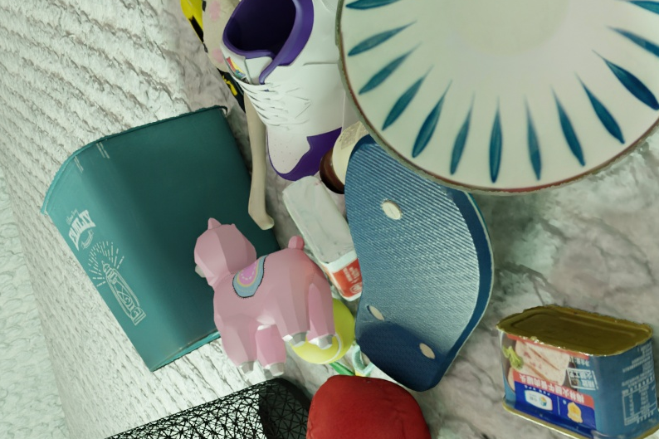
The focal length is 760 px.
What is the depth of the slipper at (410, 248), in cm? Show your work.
Edge pixels: (382, 148), (402, 384)
Actual size across the view ≈ 17.4 cm
Size in the image = √((402 − 382)² + (384 − 148)²) = 237 px
Distance from the camera = focal length × actual size / size in the image = 760 × 17.4 / 237 = 55.8 cm
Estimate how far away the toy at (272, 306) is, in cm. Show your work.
Edge pixels: (234, 225), (235, 365)
Actual size across the view ≈ 12.8 cm
Size in the image = √((235 − 234)² + (365 − 225)²) = 140 px
Distance from the camera = focal length × actual size / size in the image = 760 × 12.8 / 140 = 69.5 cm
